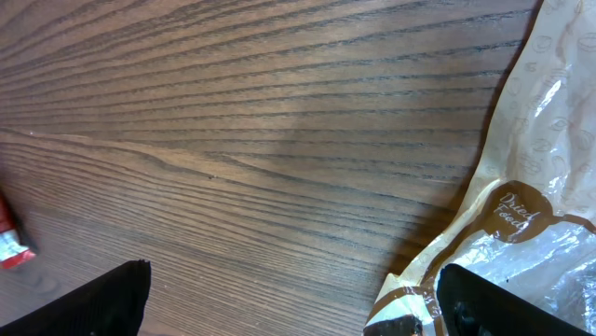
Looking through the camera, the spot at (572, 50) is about 94 mm away.
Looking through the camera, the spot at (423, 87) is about 127 mm away.
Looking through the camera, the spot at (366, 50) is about 131 mm away.
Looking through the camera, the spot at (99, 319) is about 73 mm away.
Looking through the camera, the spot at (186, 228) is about 211 mm away.
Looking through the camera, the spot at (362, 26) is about 128 mm away.
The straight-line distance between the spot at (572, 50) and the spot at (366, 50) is 69 mm.
